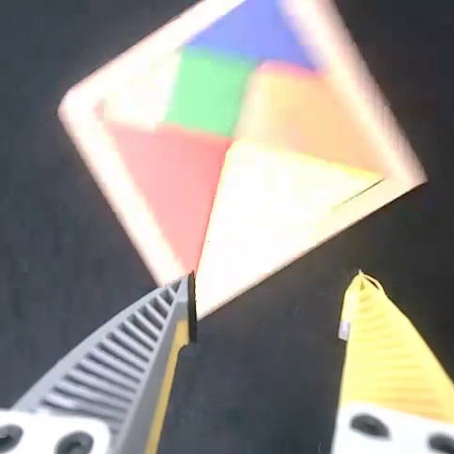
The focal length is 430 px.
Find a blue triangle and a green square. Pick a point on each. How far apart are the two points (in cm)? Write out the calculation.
Blue triangle: pixel (255, 32), depth ≈ 19.5 cm
Green square: pixel (204, 104), depth ≈ 20.1 cm
Difference across the image ≈ 3.9 cm
Depth difference = 20.1 - 19.5 = 0.6 cm
Total distance = sqrt(difference across the image^2 + depth difference^2) = sqrt(3.9^2 + 0.6^2) = 3.9 cm
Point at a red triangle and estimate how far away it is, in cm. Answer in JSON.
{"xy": [173, 163], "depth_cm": 20.3}
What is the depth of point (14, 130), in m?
0.214
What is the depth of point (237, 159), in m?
0.200
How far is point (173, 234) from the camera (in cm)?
20.5
